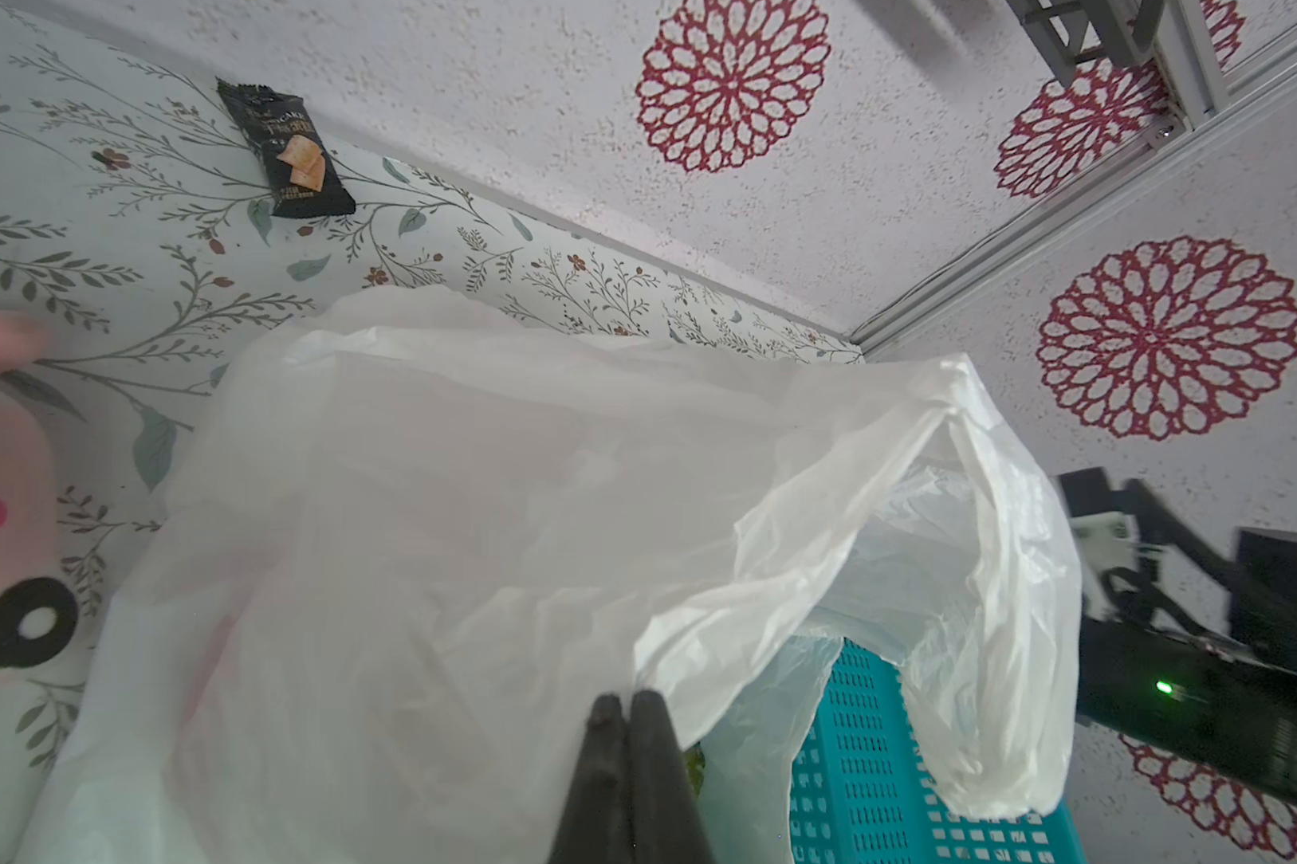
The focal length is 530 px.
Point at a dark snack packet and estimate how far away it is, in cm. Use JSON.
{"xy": [272, 117], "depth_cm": 34.3}
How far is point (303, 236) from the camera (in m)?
0.347
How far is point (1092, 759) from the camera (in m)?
0.587
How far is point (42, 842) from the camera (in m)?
0.177
